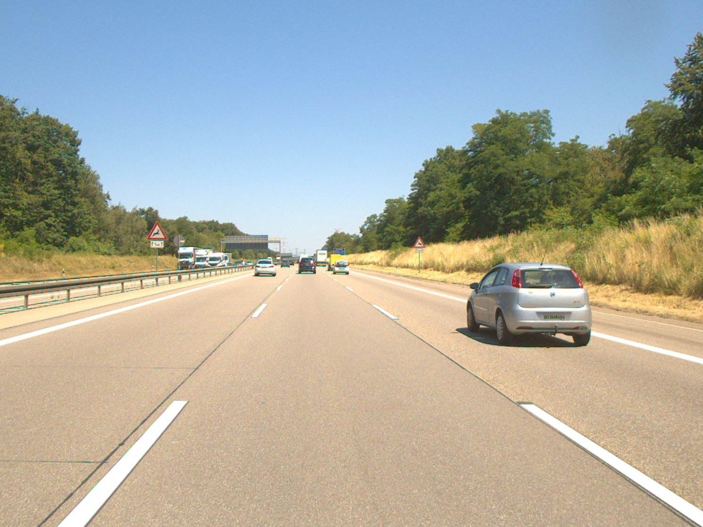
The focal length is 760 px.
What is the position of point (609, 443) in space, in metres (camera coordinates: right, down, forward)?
(2.16, 1.43, 6.44)

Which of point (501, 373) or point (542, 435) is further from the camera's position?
point (501, 373)

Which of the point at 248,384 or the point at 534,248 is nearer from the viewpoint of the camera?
the point at 248,384

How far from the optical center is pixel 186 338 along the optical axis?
1415cm

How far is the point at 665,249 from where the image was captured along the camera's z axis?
90.6 ft

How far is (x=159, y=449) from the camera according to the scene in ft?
19.7

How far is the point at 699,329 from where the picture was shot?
1748 cm

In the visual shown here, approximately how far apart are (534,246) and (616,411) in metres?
38.0

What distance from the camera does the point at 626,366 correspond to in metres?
11.2

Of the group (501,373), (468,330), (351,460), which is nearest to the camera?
(351,460)

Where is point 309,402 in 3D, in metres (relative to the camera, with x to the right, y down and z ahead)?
(-0.45, 1.40, 8.01)

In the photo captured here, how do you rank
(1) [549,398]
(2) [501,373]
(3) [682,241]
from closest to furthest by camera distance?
(1) [549,398], (2) [501,373], (3) [682,241]

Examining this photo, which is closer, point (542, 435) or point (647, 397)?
point (542, 435)

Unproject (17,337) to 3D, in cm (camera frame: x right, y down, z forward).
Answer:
(-622, 132, 1386)

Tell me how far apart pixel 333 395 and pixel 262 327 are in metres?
8.53

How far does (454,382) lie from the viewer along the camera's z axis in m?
9.41

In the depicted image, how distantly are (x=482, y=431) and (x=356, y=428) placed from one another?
1.11 m

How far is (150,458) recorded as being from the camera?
5742mm

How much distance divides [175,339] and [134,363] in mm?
3262

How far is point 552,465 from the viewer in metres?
5.80

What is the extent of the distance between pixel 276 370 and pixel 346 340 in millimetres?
3807

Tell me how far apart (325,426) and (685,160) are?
152 feet

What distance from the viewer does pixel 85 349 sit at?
40.6 ft
